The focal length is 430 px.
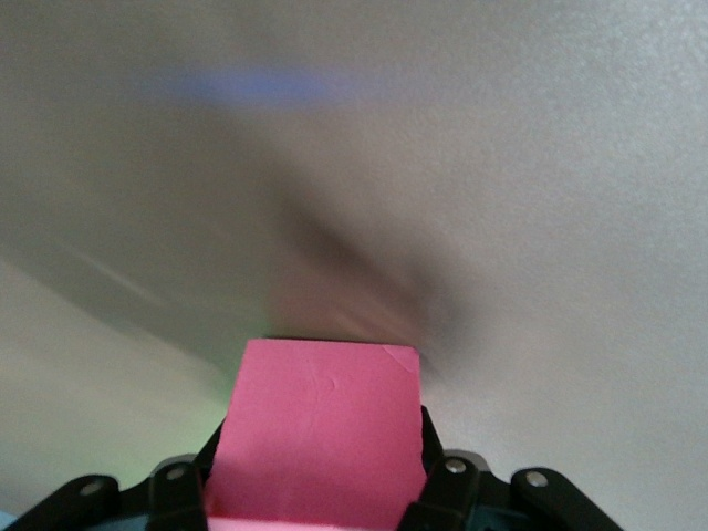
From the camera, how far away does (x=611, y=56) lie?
8.4 cm

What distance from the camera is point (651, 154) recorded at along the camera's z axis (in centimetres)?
9.5

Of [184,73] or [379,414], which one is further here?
[379,414]

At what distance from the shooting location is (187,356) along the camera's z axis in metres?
0.17

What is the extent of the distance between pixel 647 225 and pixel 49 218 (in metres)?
0.17

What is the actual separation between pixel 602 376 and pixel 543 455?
0.172ft

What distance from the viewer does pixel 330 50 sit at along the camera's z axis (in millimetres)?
93

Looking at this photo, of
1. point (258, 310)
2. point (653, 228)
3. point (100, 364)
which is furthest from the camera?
point (100, 364)

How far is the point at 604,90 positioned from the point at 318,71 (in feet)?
0.20

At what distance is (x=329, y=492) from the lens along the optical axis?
110 millimetres

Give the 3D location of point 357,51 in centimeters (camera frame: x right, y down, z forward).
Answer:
(0.0, -4.6, 9.2)

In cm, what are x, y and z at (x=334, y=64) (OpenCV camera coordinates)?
(-0.5, -4.5, 9.4)

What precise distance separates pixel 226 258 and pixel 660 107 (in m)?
0.12

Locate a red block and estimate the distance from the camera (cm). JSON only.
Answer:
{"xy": [314, 437], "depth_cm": 12.2}

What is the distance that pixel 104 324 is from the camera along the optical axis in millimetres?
168

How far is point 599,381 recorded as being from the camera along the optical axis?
0.462ft

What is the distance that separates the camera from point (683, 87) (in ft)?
0.28

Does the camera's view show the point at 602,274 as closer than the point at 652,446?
Yes
